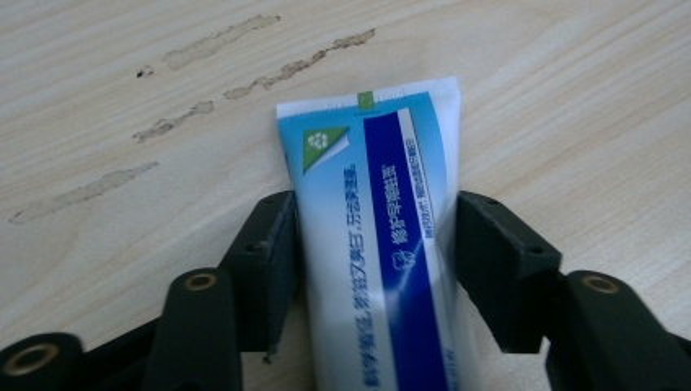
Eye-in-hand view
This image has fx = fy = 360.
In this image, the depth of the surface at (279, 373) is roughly 102 mm.
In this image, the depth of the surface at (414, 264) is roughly 82 mm.
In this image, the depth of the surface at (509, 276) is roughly 71 mm.
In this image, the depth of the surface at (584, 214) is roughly 113 mm.
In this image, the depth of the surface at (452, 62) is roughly 128 mm.
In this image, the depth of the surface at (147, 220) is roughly 113 mm.
